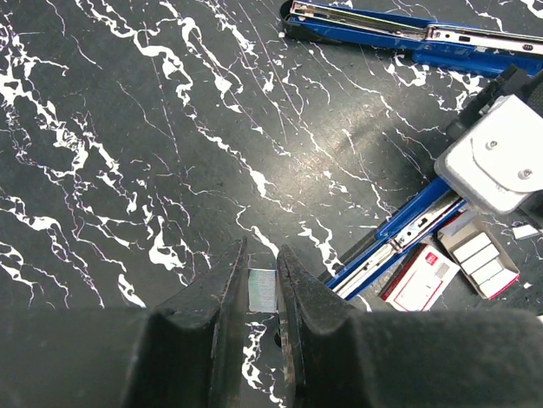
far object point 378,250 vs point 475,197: Point 378,250
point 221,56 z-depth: 358 millimetres
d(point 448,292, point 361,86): 221 millimetres
